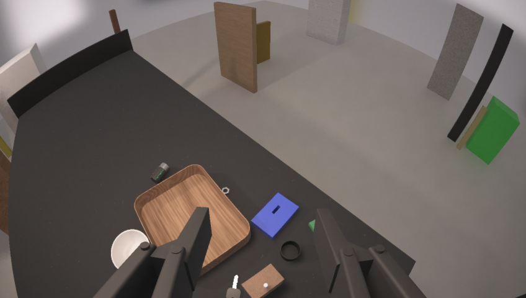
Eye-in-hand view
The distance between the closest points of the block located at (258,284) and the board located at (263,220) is 6.1 cm.
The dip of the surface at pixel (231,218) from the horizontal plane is 0°.
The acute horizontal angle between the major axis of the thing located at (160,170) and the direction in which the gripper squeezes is 67°.
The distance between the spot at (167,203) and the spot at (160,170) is 8.5 cm.
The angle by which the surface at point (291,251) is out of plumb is 90°.
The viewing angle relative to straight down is 42°.
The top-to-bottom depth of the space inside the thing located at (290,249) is 1.9 cm.
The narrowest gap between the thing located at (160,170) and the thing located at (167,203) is 2.6 cm.
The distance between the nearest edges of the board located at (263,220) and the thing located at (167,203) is 1.0 cm.
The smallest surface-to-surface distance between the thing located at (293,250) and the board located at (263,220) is 2.5 cm.
